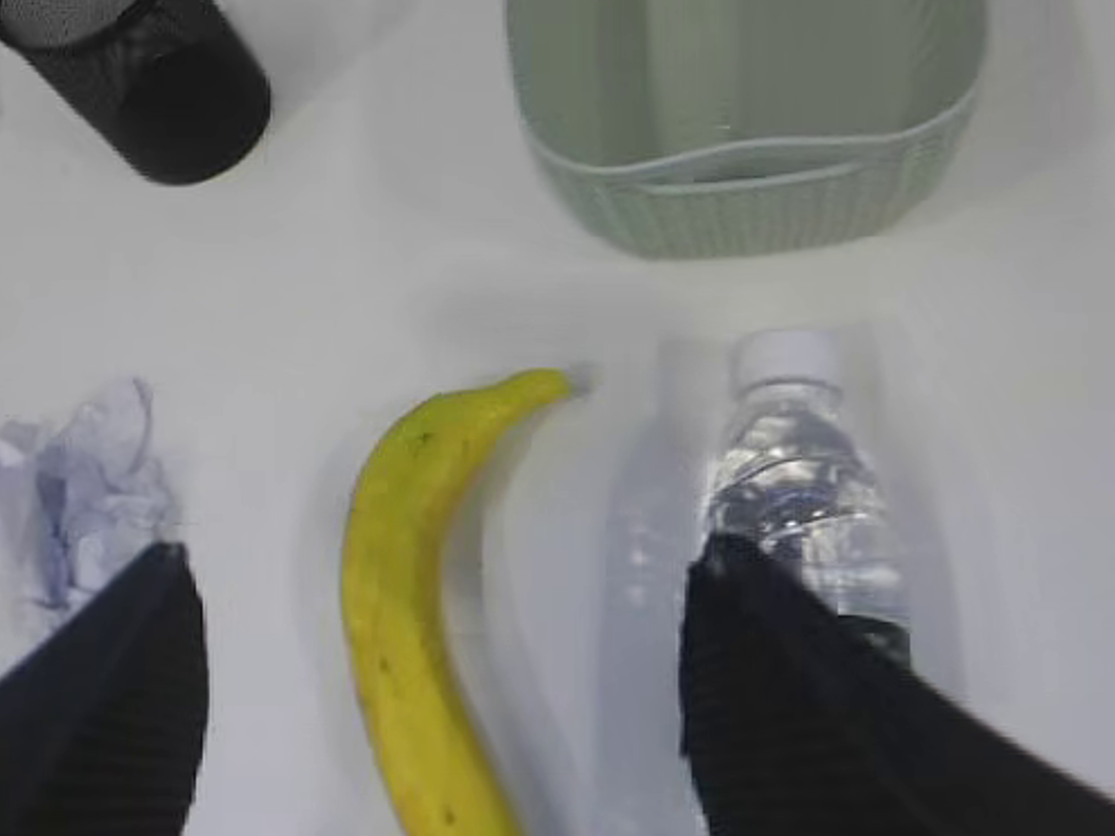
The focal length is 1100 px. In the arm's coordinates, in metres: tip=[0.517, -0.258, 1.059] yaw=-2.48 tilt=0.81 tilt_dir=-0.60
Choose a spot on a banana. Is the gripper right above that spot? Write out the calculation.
Banana: pixel (444, 787)
Spot straight below the gripper: (673, 674)
Gap right in the image ≈ -0.069 m
Gap up in the image ≈ -0.034 m
Image right, in the arm's axes = (cos(yaw), sin(yaw)) = (cos(-2.48), sin(-2.48)) = (-0.789, -0.614)
Image up, in the arm's axes = (-sin(yaw), cos(yaw)) = (0.614, -0.789)
Move = gap right × image right + gap up × image up = -0.069 × (-0.789, -0.614) + (-0.034) × (0.614, -0.789) = (0.034, 0.069) m
New position = tip + move = (0.517, -0.258) + (0.034, 0.069) = (0.551, -0.189) m
Distance to move = √(0.034² + 0.069²) = 0.077 m
Lined up (within 0.02 m)? 0.077 ≥ 0.02, so no
